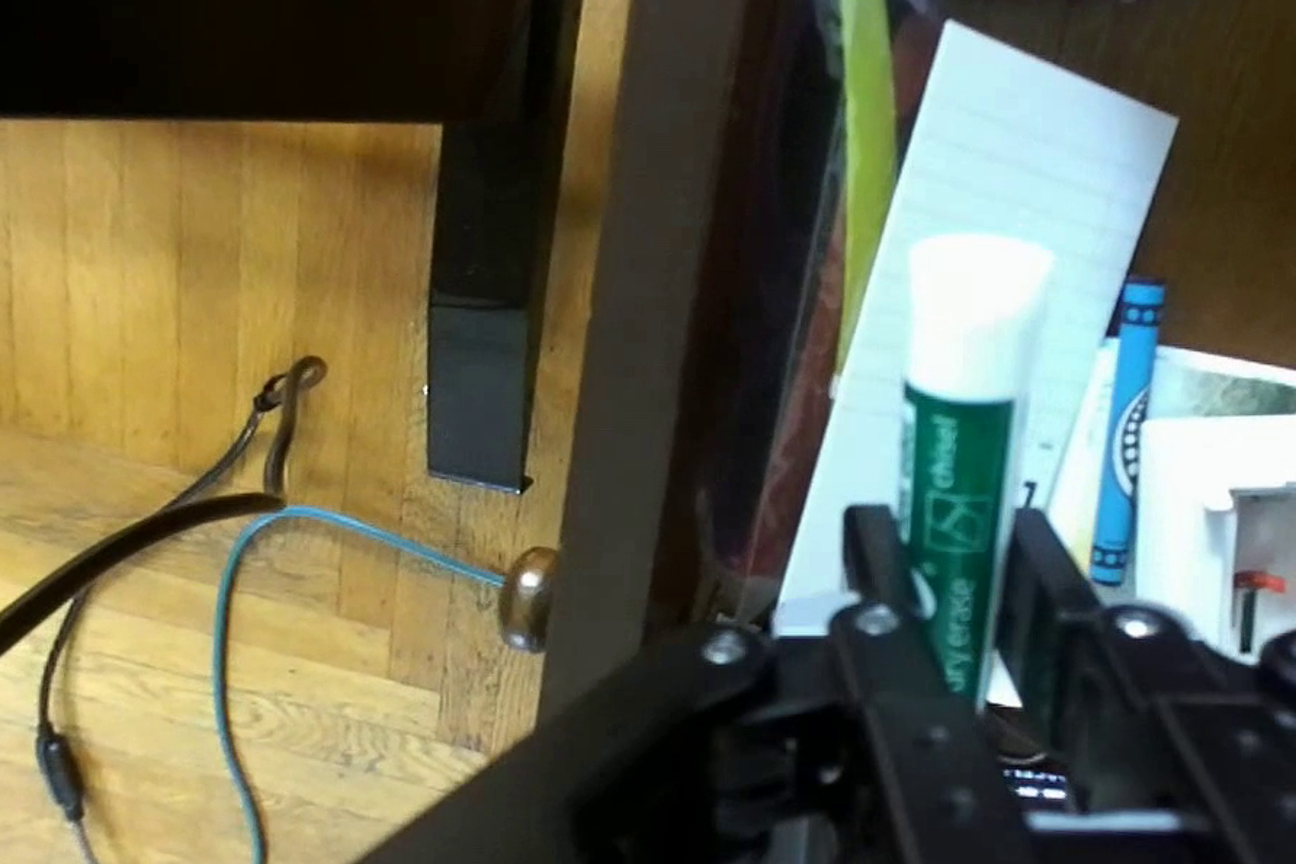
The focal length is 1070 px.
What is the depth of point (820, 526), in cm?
22.6
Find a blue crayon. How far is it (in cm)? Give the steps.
Pixel: (1142, 296)
Edge pixels: (1104, 584), (1144, 281)
Size in the image = sqrt((1144 - 1104)^2 + (584 - 281)^2) = 306 px
Physical size ≈ 7.2 cm
Distance = focal length * physical size / size in the image = 1070 * 7.2 / 306 = 25.2 cm
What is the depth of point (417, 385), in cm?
87.2
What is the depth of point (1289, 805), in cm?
9.0
